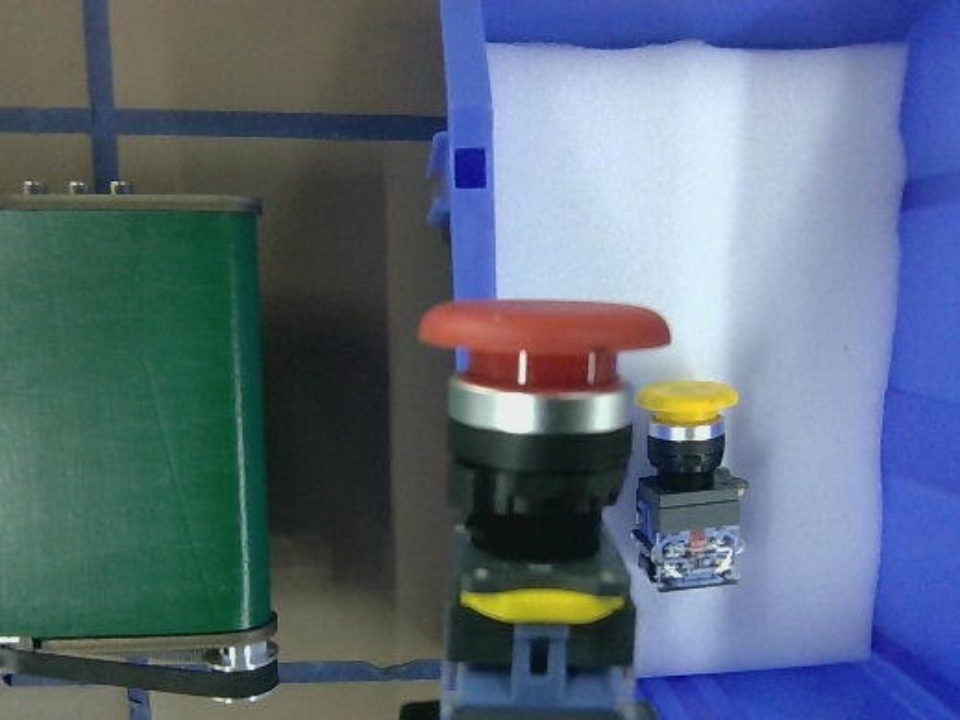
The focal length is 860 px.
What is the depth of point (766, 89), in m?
0.343
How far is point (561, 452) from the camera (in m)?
0.125
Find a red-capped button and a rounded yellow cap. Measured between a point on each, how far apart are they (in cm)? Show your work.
Red-capped button: pixel (529, 343), depth ≈ 12.6 cm
Rounded yellow cap: pixel (677, 402), depth ≈ 32.9 cm
Difference across the image ≈ 7.1 cm
Depth difference = 32.9 − 12.6 = 20.3 cm
Distance = √(difference across the image² + depth difference²) = √(7.1² + 20.3²) = 21.5 cm
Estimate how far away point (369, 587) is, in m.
0.382
